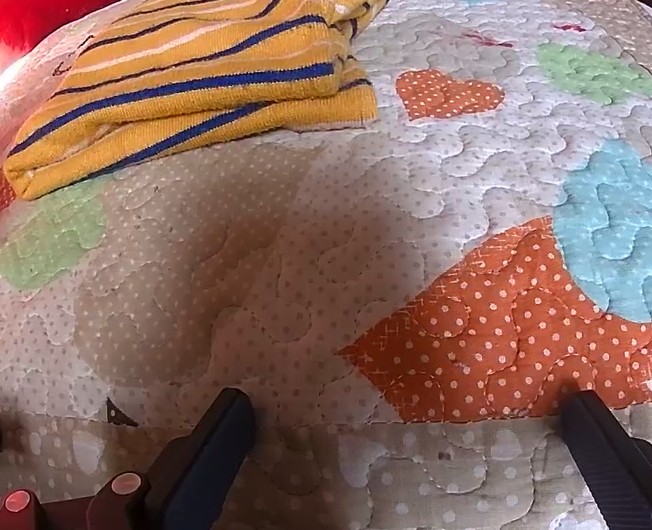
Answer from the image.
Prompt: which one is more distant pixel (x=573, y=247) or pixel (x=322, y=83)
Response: pixel (x=322, y=83)

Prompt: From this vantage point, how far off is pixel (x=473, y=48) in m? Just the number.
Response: 0.241

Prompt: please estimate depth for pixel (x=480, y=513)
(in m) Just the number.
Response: 0.099

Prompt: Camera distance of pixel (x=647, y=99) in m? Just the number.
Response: 0.184

